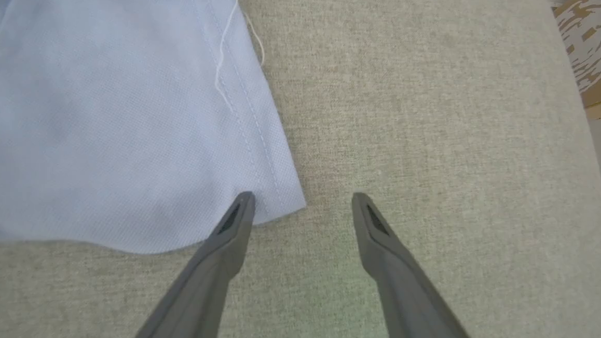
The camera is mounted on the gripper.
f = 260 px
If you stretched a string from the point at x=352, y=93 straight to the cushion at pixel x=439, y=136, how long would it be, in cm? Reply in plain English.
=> The distance of the point at x=352, y=93 from the cushion at pixel x=439, y=136 is about 5.1 cm.
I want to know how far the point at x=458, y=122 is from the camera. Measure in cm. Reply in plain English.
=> Along the camera's viewing axis, the point at x=458, y=122 is 13.6 cm out.
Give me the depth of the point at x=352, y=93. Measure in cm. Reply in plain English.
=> In camera coordinates, the point at x=352, y=93 has a depth of 12.4 cm.
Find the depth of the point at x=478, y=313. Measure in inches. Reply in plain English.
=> From the lens, the point at x=478, y=313 is about 5.0 in away.
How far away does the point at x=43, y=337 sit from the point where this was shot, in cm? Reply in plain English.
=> In this image, the depth of the point at x=43, y=337 is roughly 9.1 cm.
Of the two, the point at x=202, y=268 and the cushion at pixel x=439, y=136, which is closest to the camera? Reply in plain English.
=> Of the point at x=202, y=268 and the cushion at pixel x=439, y=136, the one in front from the camera's view is the point at x=202, y=268.
